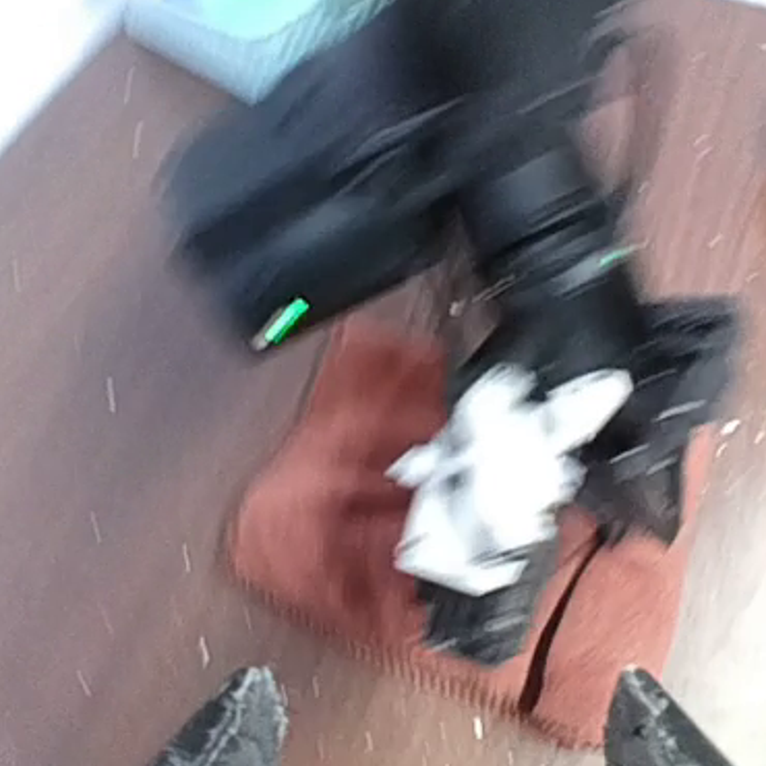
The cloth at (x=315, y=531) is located 23.7 centimeters from the end effector's fingertips.
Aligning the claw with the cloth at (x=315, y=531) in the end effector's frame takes 5.8 centimeters to the left and 12.5 centimeters down.
